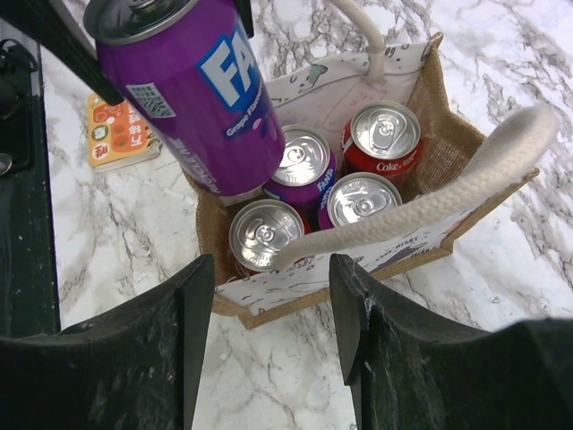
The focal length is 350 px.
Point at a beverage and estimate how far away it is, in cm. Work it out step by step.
Position in the image: (192, 99)
Endpoints: (132, 106), (259, 72)
Span in pixels = √((259 - 132)² + (106 - 72)²) = 131 px
Physical span ≈ 6.1 cm
Depth = focal length × physical span / span in pixels = 350 × 6.1 / 131 = 16.3 cm
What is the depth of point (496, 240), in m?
0.356
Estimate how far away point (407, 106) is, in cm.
30.5
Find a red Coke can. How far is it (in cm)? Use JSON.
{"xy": [385, 135], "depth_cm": 27.2}
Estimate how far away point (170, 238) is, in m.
0.375
